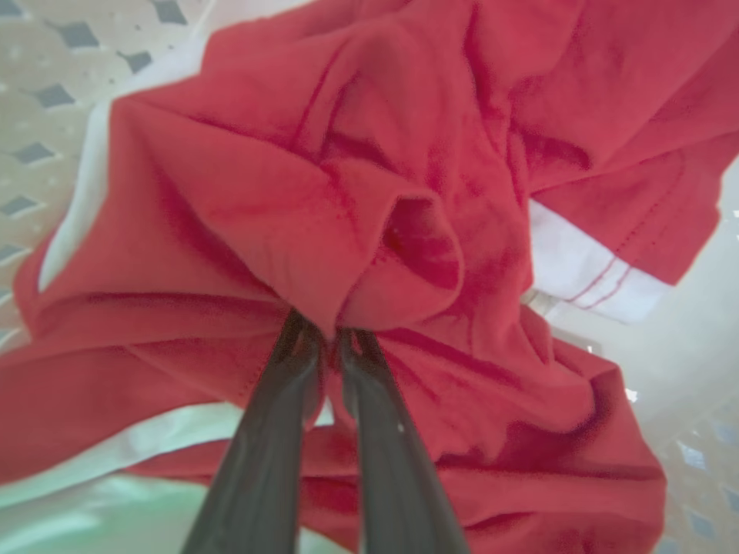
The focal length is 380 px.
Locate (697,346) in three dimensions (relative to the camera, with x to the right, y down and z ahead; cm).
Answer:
(11.5, 2.5, 13.9)

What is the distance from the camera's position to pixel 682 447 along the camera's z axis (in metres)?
0.129

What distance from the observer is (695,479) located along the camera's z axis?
12.1cm

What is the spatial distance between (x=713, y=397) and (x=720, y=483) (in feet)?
0.090

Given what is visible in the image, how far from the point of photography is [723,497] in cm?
11.2

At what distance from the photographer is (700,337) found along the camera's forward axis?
0.458 feet

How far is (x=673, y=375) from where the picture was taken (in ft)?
0.460

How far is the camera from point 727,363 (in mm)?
130

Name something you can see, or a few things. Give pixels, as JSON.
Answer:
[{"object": "red clothing", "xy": [292, 193]}]

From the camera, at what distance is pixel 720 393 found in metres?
0.128

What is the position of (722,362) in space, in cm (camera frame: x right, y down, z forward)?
(11.8, 2.9, 13.2)

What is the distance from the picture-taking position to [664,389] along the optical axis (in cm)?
14.1
